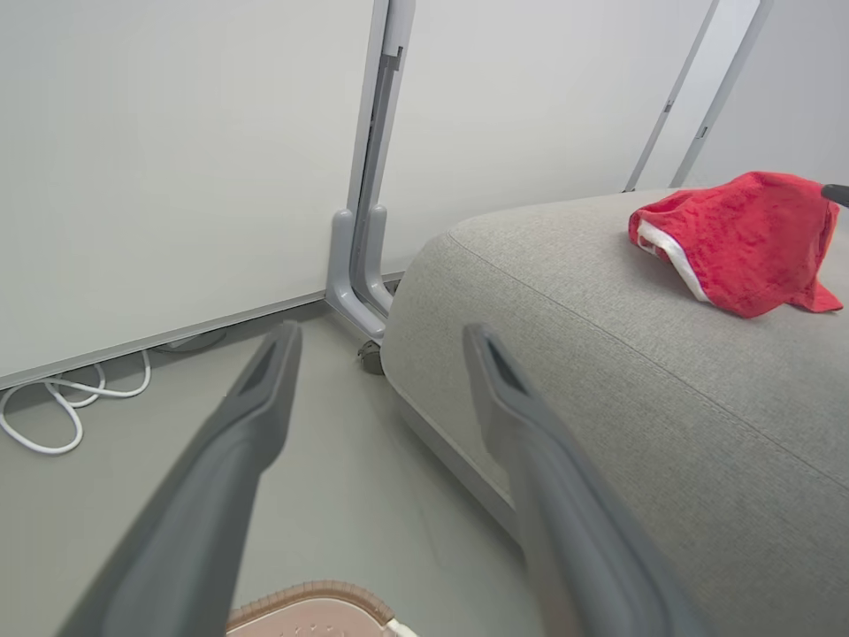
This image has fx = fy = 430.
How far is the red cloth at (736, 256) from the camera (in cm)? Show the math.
Physical span ≈ 12.3 cm
Edges: (730, 182), (741, 316)
Span in pixels = sqrt((741 - 730)^2 + (316 - 182)^2) = 134 px
Depth = focal length * physical span / span in pixels = 430 * 12.3 / 134 = 39.5 cm
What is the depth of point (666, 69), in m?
1.162
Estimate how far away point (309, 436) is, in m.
0.644
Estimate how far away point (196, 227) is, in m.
0.602
